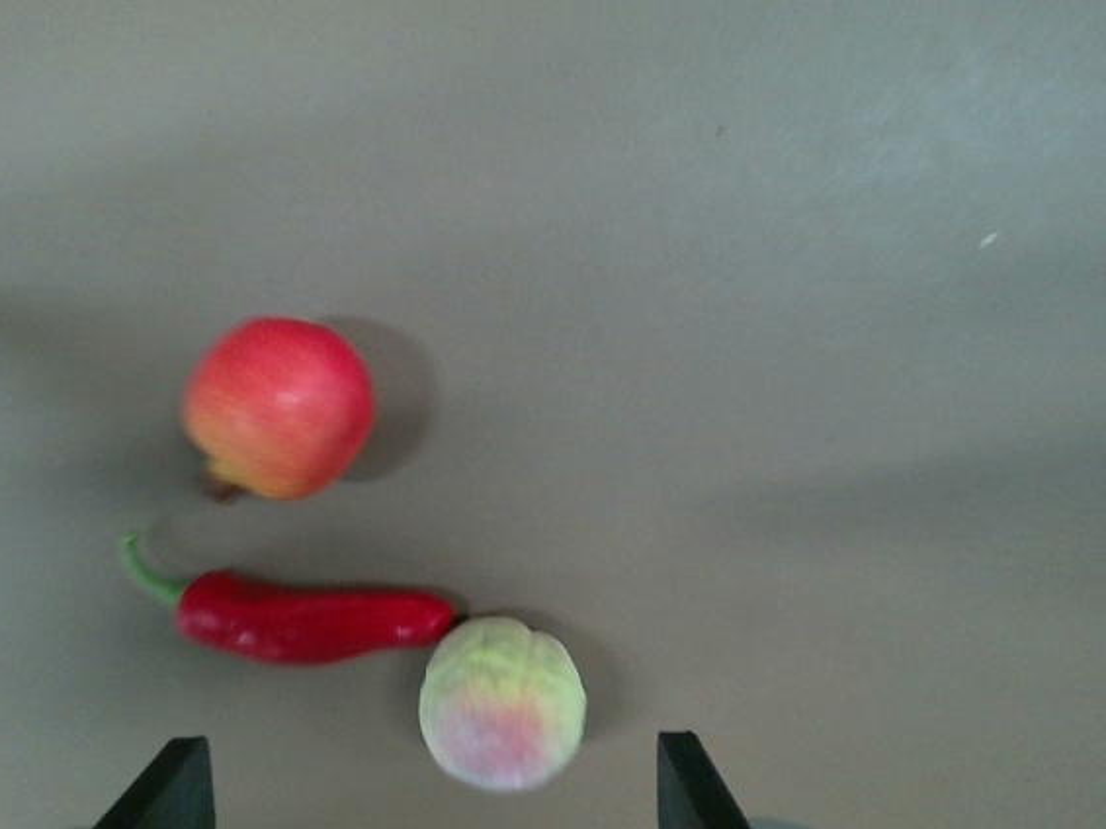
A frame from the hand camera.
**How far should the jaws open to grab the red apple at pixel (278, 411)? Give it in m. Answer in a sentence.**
To grasp the red apple at pixel (278, 411), the gripper must open about 0.077 metres.

